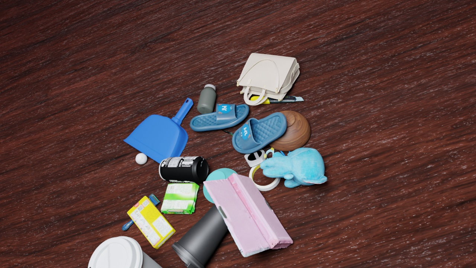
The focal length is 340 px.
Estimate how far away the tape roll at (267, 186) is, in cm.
102.0
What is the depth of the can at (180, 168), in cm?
107.2
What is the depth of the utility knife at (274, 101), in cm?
117.1
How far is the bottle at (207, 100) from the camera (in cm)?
124.3
